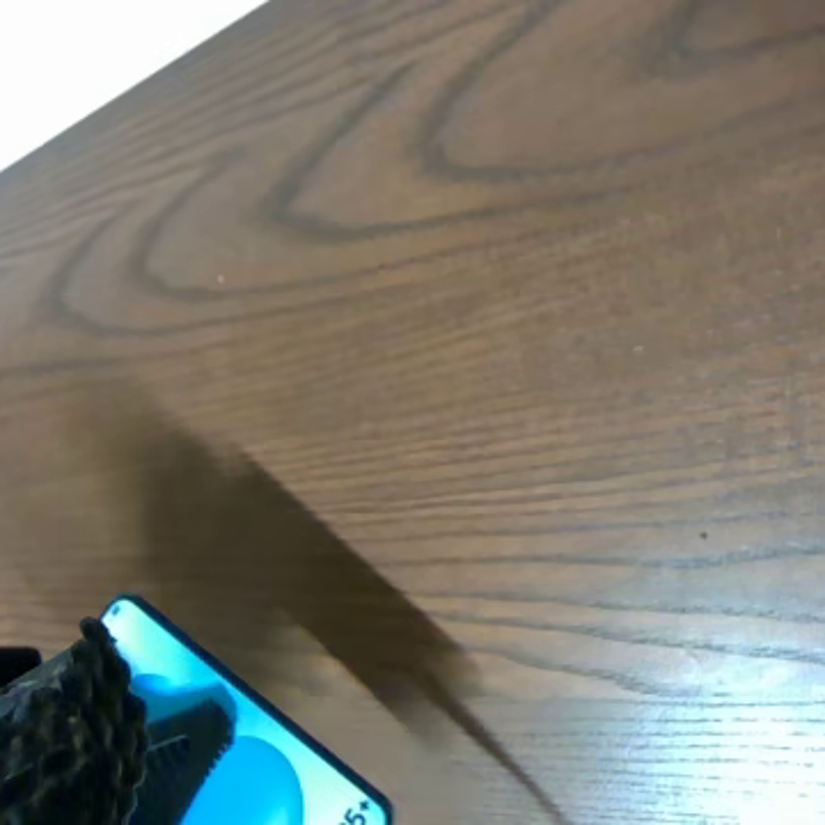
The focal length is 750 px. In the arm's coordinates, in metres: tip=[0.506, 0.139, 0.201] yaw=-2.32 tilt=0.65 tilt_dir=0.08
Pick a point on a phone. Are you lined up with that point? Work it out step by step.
Phone: at (241, 771)
Going straight down, the gripper lands at: (748, 501)
Gap right in the image ≈ -0.180 m
Gap up in the image ≈ -0.113 m
Image right, in the arm's axes = (cos(yaw), sin(yaw)) = (cos(-2.32), sin(-2.32)) = (-0.681, -0.732)
Image up, in the arm's axes = (-sin(yaw), cos(yaw)) = (0.732, -0.681)
Move = gap right × image right + gap up × image up = -0.180 × (-0.681, -0.732) + (-0.113) × (0.732, -0.681) = (0.040, 0.209) m
Goal = tip + move = (0.506, 0.139) + (0.040, 0.209) = (0.546, 0.348) m
Distance to move = √(0.040² + 0.209²) = 0.213 m
Lined up (within 0.02 m)? 0.213 ≥ 0.02, so no
